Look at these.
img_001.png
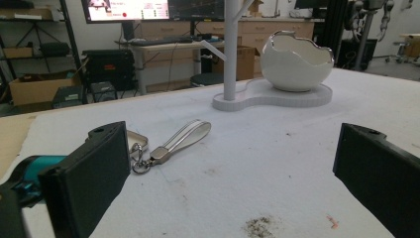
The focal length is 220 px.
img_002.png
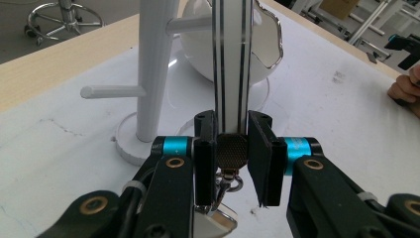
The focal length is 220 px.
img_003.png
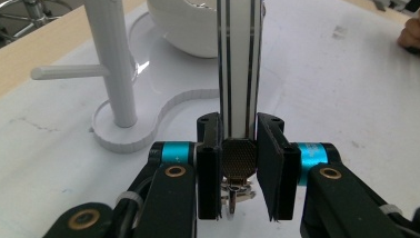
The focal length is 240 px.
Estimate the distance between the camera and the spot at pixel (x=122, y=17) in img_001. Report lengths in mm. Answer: It's roughly 1478 mm from the lens.
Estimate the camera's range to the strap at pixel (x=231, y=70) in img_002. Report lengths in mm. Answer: About 79 mm from the camera.
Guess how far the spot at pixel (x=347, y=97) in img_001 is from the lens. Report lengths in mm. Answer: 423 mm or so.
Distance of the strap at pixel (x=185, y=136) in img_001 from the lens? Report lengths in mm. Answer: I'd estimate 248 mm.
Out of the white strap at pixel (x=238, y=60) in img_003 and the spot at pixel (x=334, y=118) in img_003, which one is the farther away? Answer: The spot at pixel (x=334, y=118) in img_003, by depth.
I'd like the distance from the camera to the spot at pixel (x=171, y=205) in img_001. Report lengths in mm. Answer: Its depth is about 173 mm.
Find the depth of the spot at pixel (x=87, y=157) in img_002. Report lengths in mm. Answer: Roughly 196 mm from the viewpoint.
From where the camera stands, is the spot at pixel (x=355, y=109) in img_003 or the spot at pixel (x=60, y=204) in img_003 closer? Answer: The spot at pixel (x=60, y=204) in img_003 sits closer.
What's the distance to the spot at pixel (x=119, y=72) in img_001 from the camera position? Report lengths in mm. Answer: Looks like 2421 mm.
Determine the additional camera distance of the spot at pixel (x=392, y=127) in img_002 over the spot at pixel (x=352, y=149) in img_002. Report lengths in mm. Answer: The gap is 66 mm.
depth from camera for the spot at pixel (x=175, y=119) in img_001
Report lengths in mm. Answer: Somewhere near 326 mm.
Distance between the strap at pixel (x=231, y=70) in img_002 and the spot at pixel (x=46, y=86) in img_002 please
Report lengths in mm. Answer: It comes to 256 mm.
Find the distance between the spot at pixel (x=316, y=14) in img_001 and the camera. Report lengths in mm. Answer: Estimated at 2862 mm.
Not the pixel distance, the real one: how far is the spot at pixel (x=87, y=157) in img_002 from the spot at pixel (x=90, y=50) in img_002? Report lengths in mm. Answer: roughly 173 mm
